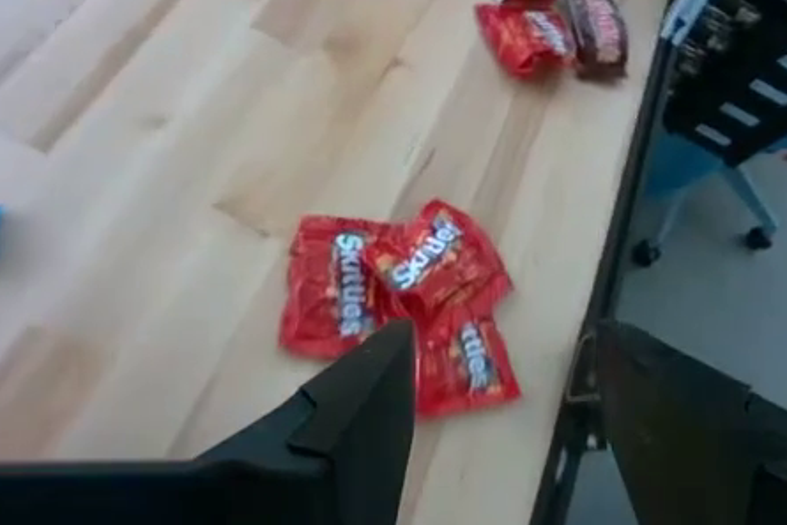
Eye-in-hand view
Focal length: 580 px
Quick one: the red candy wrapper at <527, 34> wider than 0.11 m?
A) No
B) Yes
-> A)
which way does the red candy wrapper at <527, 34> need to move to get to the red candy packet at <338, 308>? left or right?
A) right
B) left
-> B)
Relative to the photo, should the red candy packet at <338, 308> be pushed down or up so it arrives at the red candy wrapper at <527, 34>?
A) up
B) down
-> A)
